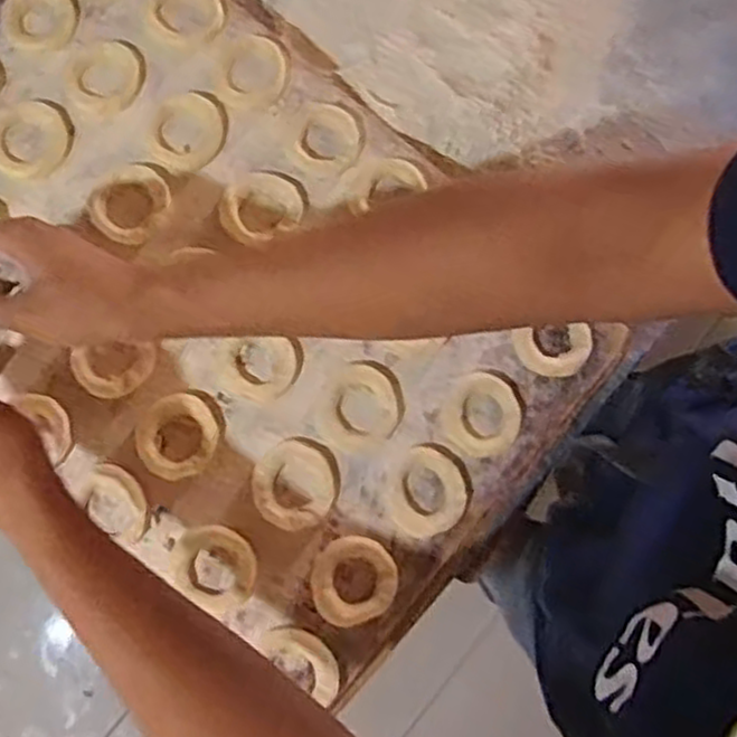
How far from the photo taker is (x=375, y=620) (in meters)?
0.618

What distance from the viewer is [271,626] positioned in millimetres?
611

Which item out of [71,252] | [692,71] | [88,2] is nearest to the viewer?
[71,252]

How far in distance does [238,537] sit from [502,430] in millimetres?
219

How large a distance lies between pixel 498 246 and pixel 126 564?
29.1 centimetres

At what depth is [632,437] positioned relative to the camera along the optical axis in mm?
605

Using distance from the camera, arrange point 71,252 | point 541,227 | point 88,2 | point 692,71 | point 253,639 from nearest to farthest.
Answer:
point 541,227, point 71,252, point 253,639, point 88,2, point 692,71

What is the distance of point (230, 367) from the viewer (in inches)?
25.21

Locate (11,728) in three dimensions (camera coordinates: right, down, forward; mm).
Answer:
(-627, 630, 1444)

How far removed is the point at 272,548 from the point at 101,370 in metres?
0.189

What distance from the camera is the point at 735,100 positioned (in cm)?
76.5

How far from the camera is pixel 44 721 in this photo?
1.445 meters

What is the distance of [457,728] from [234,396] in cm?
100.0

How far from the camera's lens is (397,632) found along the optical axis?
0.632m

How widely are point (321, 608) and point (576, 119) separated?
18.93 inches

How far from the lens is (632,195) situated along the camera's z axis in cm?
40.9

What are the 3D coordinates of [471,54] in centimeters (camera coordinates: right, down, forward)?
(9.1, -27.9, 71.5)

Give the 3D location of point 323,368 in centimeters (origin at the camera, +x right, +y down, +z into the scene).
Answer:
(-3.6, -0.1, 64.6)

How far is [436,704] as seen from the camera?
1430 millimetres

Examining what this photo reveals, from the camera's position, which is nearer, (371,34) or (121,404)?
(121,404)

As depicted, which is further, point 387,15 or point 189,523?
point 387,15

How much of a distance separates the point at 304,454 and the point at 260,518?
0.193 ft

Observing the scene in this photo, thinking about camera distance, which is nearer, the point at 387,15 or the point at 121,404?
the point at 121,404
